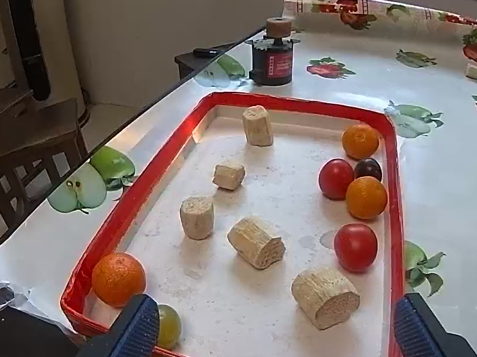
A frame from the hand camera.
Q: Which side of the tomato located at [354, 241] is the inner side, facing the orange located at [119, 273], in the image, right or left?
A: left
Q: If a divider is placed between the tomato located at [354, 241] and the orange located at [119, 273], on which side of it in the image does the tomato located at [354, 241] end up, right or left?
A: right
